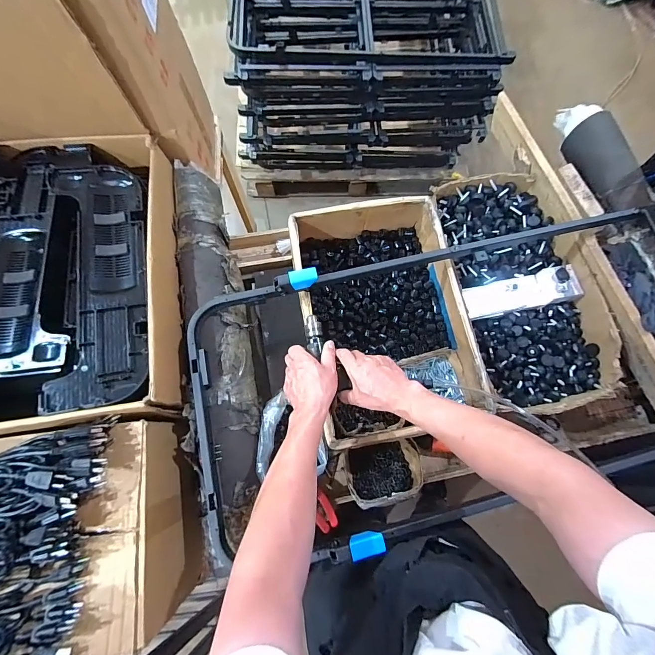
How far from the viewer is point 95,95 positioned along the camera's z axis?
662 millimetres

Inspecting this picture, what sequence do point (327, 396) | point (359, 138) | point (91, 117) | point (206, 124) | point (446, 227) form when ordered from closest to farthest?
1. point (327, 396)
2. point (91, 117)
3. point (446, 227)
4. point (206, 124)
5. point (359, 138)

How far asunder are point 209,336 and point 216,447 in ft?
0.696

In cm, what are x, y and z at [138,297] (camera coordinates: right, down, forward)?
(-35.2, -5.7, 65.3)

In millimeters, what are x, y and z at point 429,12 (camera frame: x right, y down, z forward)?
(479, -1468, 1546)

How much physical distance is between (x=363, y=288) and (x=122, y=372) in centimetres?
55.6

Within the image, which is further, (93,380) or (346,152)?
(346,152)

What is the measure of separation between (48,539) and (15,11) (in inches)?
30.29

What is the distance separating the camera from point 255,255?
101.2 cm

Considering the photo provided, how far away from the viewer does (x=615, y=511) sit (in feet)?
1.030

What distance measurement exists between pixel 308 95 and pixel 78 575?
1.592m

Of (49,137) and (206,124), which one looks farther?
(206,124)

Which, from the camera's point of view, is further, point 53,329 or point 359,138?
point 359,138

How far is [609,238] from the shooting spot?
816 millimetres

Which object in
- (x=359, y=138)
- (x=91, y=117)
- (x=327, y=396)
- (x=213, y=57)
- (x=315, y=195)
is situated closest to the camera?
(x=327, y=396)

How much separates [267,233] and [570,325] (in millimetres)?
855

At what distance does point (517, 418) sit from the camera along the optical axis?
0.647 m

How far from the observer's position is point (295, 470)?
482 millimetres

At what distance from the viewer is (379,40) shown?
1.747 metres

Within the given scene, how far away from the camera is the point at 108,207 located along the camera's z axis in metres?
0.710

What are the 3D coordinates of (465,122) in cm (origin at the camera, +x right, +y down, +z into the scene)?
(66.5, -97.8, 157.7)

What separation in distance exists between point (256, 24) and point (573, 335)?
1806mm

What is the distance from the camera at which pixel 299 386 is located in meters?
0.589
